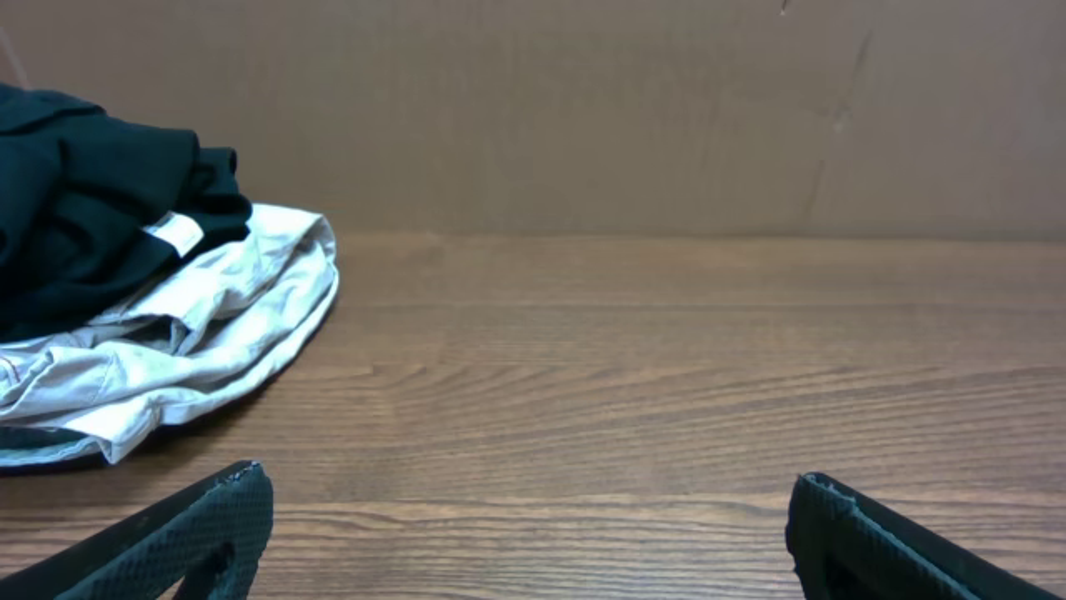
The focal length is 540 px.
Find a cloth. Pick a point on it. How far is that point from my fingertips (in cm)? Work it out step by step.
Where the fingertips would meet: pixel (529, 493), depth ≈ 9.5 cm
Cloth: pixel (184, 349), depth ≈ 31.2 cm
Forward = object depth - fingertip depth = 31.2 - 9.5 = 21.7 cm
Right of the fingertips ≈ -20.3 cm
Down from the fingertips ≈ -0.6 cm
Total distance = √(forward² + right² + down²) = √(21.7² + (-20.3)² + (-0.6)²) = 29.7 cm
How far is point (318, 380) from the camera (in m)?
0.380
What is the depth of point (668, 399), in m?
0.380
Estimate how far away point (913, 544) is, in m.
0.067
